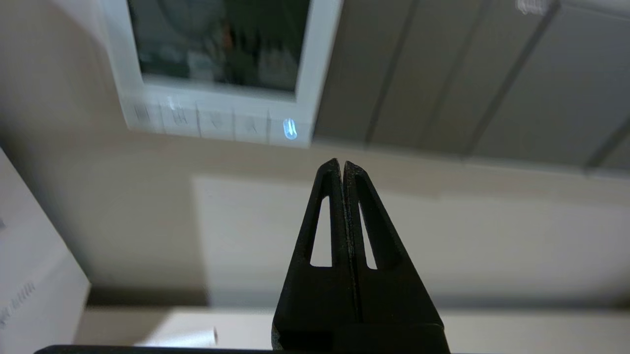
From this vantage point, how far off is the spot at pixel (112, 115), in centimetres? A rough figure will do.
16

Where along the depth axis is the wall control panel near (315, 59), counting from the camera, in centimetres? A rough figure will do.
13

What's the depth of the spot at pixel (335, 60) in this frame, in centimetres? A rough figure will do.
13

